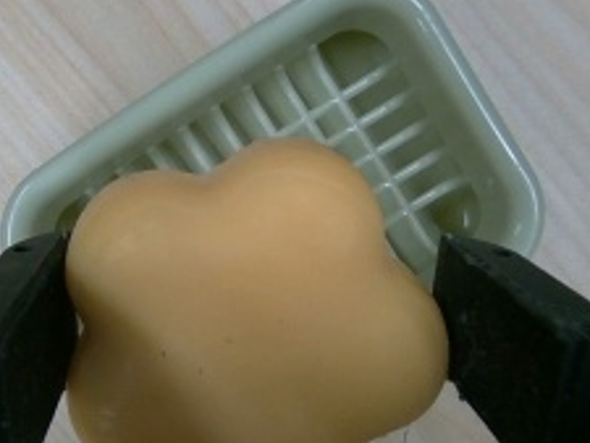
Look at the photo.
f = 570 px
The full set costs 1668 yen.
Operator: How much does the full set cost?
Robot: The full set costs 1668 yen.
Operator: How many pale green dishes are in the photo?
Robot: There is one pale green dish.
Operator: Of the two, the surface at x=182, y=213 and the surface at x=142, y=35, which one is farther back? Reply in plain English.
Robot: The surface at x=142, y=35 is the more distant one.
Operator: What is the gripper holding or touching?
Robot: An orange, flower-shaped object that looks like soap.
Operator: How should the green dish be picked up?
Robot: Grip it gently by its rim.
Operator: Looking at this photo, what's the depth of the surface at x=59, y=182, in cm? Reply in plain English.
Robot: Roughly 13.4 centimetres from the viewpoint.
